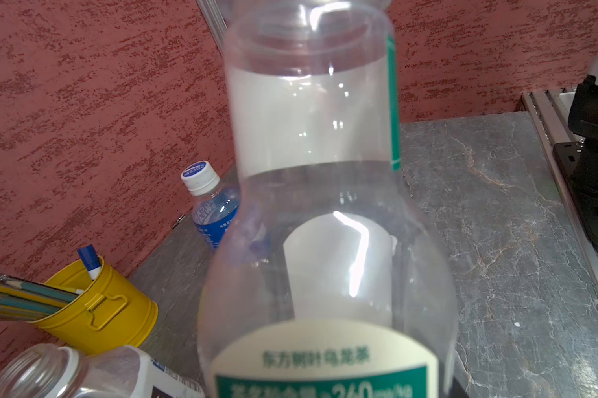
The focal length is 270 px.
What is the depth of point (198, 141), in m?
0.689
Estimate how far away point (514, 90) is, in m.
0.615
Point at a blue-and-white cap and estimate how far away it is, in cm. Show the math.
Position in the image: (197, 175)
Endpoints: (191, 165), (210, 193)
Span in the image = sqrt((210 - 191)^2 + (193 - 165)^2) = 34 px
Real span ≈ 3.4 cm
Distance = focal length * real span / span in the image = 270 * 3.4 / 34 = 27.0 cm
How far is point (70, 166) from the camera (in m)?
0.455
